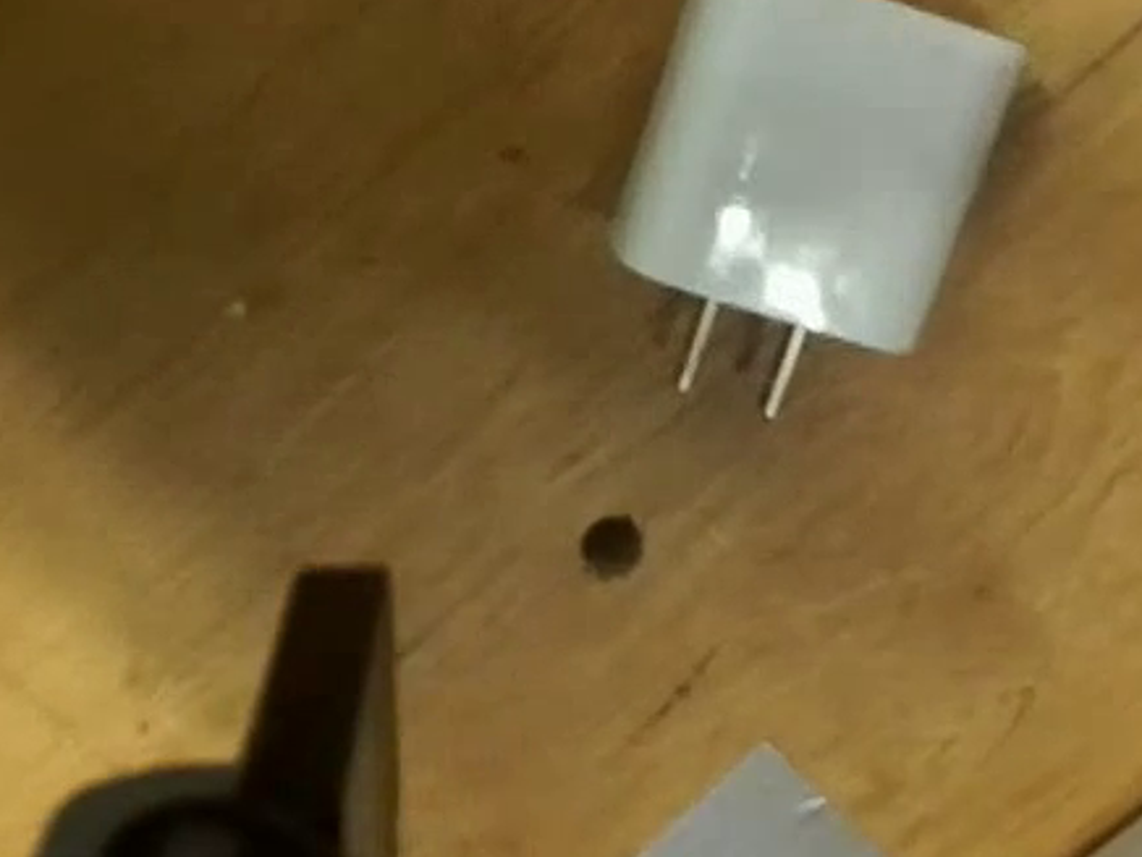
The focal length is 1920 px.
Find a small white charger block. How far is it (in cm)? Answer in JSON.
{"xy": [813, 150], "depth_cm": 24.3}
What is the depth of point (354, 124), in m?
0.26
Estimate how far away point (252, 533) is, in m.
0.28
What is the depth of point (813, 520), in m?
0.29
